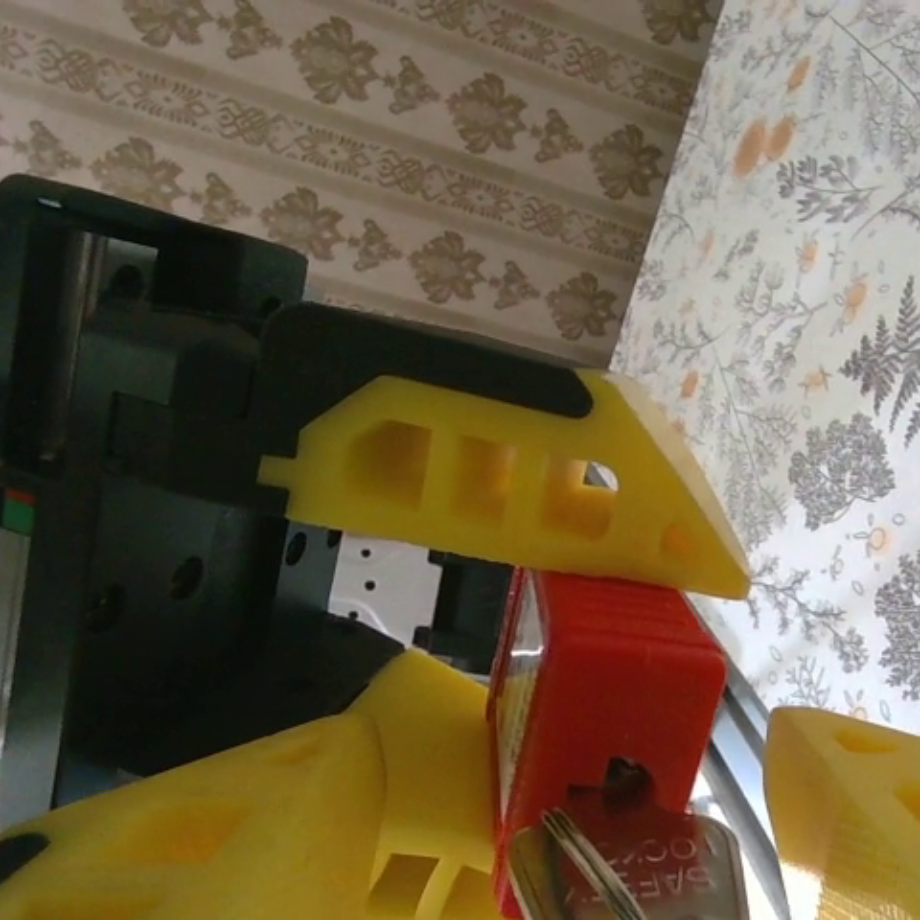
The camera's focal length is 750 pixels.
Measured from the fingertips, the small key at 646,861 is 2.0 cm away.
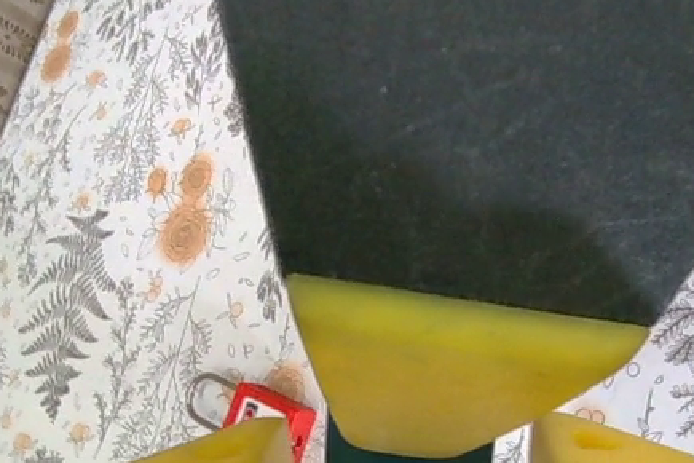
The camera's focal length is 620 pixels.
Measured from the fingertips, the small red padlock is 27.4 cm away.
